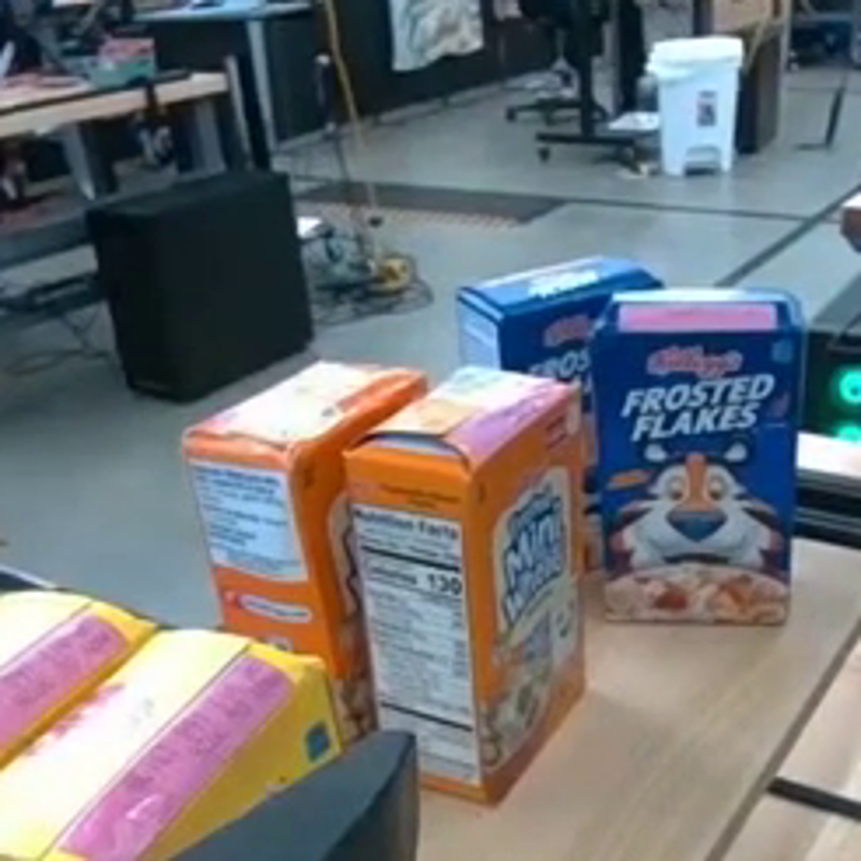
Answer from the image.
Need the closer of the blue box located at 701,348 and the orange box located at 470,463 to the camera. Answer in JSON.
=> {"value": "orange box"}
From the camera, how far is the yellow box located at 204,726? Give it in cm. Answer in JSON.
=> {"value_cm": 20.6}
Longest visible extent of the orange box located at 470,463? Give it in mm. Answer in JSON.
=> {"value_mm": 133}
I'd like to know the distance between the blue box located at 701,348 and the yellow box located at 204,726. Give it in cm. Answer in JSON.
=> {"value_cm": 24.4}
